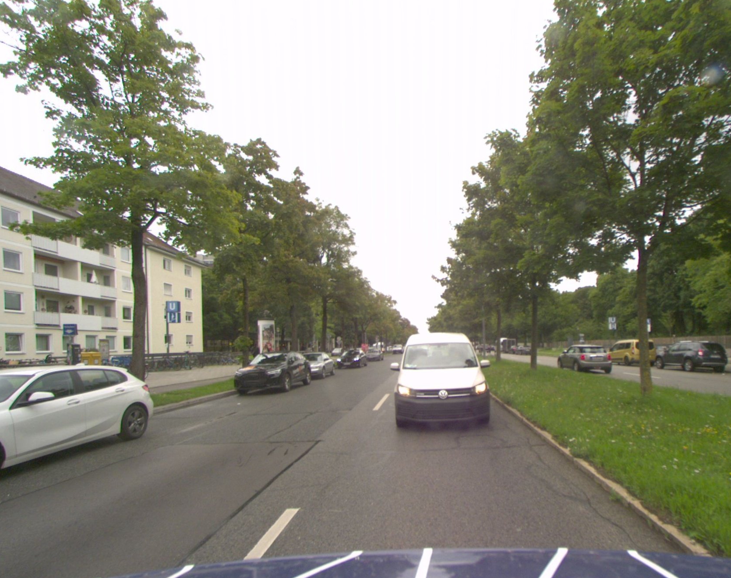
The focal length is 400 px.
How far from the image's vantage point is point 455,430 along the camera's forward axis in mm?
6943

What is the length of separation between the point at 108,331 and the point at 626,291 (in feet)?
242

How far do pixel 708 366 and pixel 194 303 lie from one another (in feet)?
178

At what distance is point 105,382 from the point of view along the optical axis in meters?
7.84

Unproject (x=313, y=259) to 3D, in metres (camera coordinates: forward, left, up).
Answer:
(28.14, 3.18, 1.85)

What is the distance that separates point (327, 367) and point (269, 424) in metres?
12.4

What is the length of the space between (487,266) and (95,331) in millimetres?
37896

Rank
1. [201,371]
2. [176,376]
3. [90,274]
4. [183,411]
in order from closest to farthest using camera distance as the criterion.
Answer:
[183,411] < [176,376] < [201,371] < [90,274]

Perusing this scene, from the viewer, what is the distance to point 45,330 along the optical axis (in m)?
34.9

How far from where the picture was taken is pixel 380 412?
9781 mm

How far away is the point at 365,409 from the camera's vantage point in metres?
10.4

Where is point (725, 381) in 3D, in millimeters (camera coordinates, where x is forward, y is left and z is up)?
(13528, -14419, -3563)

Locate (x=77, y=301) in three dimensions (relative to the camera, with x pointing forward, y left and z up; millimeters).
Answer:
(38360, 23743, -1456)

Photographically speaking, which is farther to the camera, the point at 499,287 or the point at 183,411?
the point at 499,287

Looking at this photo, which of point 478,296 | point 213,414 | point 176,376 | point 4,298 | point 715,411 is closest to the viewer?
point 715,411

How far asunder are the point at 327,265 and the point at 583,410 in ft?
84.0

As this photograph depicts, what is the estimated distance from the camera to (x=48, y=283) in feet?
117

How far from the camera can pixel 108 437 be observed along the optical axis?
7.34 meters

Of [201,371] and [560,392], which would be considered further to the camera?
[201,371]

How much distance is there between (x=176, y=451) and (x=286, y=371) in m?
7.91

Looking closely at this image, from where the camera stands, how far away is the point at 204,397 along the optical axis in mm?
14458

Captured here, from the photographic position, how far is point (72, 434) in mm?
6638

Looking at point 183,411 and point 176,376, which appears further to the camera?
point 176,376
